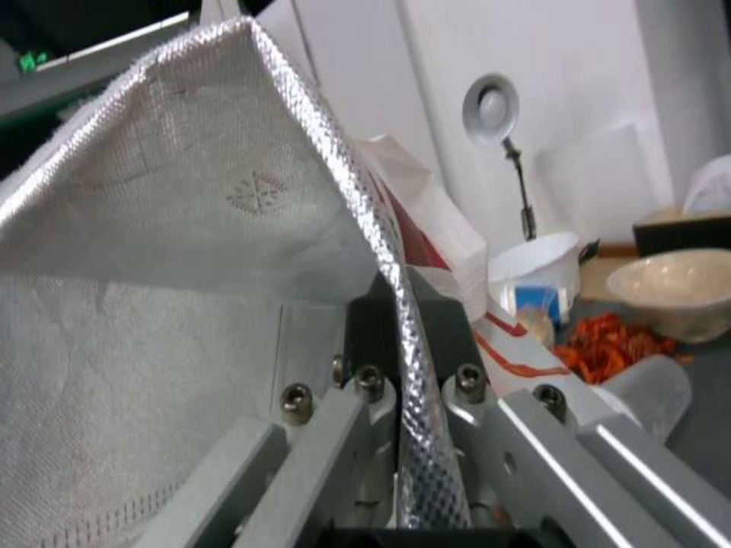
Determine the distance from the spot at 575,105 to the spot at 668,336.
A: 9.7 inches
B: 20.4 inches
B

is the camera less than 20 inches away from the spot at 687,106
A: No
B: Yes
A

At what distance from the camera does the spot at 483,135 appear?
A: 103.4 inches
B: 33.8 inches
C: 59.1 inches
B

